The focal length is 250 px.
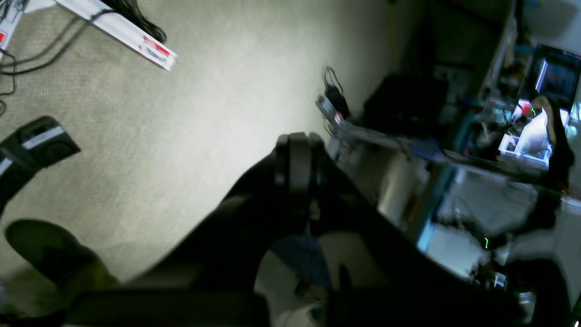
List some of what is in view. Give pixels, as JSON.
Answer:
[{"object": "power strip", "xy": [130, 34]}]

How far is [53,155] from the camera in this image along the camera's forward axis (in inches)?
29.53

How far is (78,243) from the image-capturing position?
34.58 inches

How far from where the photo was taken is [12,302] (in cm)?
81.5

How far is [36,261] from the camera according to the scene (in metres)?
0.798

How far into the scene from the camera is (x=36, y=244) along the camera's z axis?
0.785m
